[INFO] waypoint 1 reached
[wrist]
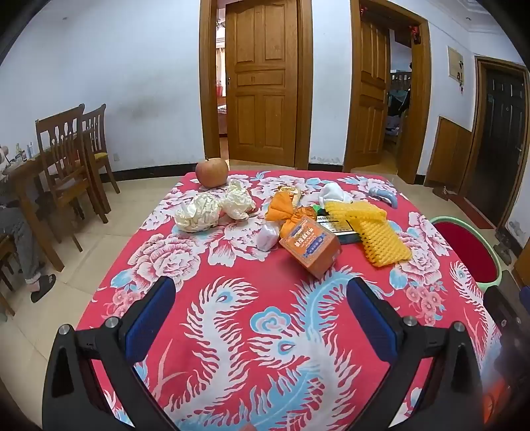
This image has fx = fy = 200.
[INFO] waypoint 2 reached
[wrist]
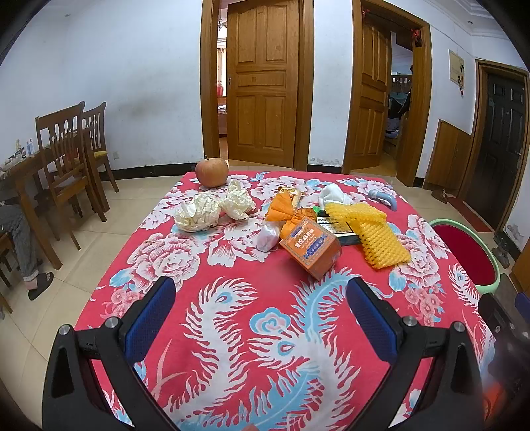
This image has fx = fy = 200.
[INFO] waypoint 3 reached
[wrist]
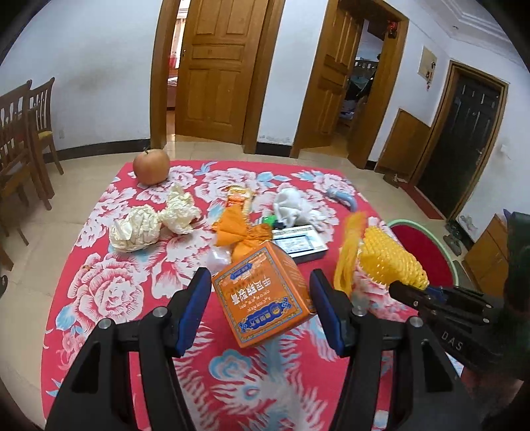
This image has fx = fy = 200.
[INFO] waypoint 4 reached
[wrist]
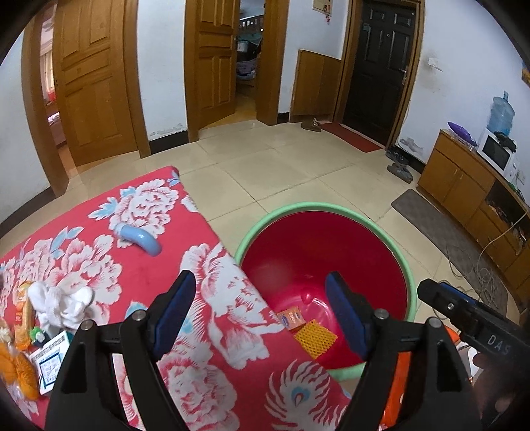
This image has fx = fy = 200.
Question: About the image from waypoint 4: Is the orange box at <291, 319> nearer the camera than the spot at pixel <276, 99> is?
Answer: yes

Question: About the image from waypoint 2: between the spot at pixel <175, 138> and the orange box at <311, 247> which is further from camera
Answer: The spot at pixel <175, 138>, I'd say.

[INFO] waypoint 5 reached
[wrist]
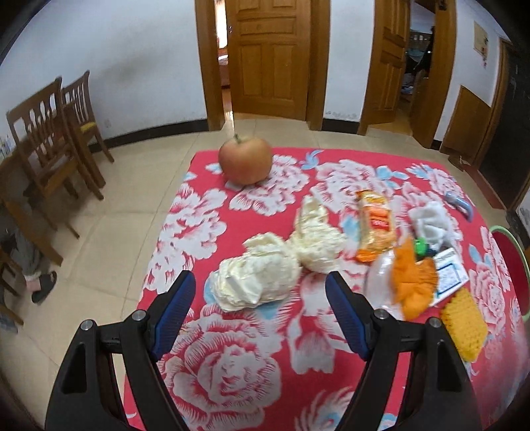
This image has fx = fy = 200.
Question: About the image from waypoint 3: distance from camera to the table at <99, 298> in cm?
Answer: Looks like 15.8 cm.

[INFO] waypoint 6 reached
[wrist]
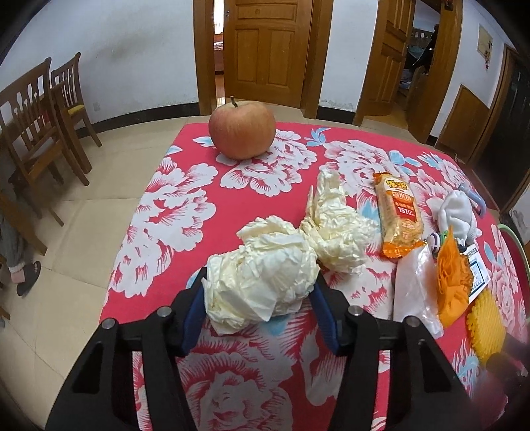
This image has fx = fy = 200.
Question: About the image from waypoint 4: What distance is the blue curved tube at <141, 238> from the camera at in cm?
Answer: 19.4 cm.

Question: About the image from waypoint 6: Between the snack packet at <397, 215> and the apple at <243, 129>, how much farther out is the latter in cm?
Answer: By about 3.0 cm.

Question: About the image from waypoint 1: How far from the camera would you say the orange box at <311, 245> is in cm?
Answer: I'd say 20.1 cm.

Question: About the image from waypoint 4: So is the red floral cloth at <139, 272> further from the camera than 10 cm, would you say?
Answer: yes

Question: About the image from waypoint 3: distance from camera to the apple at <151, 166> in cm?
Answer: Depth: 30.1 cm.

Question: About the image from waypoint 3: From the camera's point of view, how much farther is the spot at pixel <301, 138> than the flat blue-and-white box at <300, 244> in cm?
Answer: Looks like 161.3 cm.

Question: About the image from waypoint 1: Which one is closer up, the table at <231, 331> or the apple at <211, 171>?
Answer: The table is closest.

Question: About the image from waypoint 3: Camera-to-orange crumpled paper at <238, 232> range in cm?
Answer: It's 21.7 cm away.

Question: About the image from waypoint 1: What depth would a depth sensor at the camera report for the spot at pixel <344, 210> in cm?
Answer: 26.2 cm, roughly.

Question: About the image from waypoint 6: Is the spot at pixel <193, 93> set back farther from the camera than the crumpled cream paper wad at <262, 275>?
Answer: yes

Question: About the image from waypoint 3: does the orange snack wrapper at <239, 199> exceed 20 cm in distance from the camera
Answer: yes

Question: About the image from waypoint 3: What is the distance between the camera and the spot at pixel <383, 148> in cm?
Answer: That's 204.4 cm.

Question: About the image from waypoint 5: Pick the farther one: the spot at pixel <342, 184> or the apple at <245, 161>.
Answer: The spot at pixel <342, 184> is the farther one.

